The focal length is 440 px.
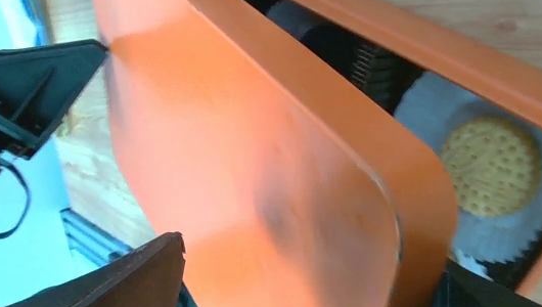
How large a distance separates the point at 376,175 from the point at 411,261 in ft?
0.067

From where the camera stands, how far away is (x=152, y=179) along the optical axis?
0.968 ft

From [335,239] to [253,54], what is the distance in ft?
0.198

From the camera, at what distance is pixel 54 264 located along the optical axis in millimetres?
808

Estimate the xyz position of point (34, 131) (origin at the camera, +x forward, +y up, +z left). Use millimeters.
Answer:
(333, 15, 170)

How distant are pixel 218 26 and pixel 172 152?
0.101m

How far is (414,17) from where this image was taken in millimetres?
212

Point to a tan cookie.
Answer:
[492, 166]

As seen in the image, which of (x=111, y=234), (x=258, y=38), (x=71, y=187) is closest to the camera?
(x=258, y=38)

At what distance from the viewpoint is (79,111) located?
2.007ft

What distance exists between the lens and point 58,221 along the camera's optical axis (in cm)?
80.5

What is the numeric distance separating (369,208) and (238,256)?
0.316 feet

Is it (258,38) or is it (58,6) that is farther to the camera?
(58,6)

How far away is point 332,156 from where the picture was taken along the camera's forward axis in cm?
10.4

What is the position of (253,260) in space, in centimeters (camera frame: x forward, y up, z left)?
(16.7, -4.1, 0.7)

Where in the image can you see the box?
(532, 95)

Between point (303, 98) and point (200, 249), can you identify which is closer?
point (303, 98)

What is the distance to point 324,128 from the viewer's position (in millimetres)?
105

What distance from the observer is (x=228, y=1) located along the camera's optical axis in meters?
0.170
